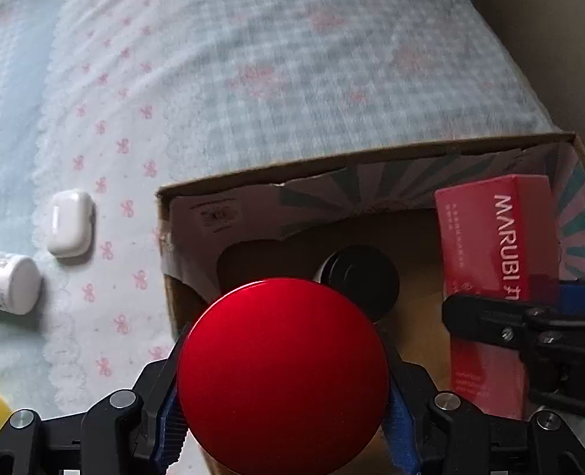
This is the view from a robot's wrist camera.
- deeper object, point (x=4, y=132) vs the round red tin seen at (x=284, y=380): point (x=4, y=132)
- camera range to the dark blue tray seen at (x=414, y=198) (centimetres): Not in the image
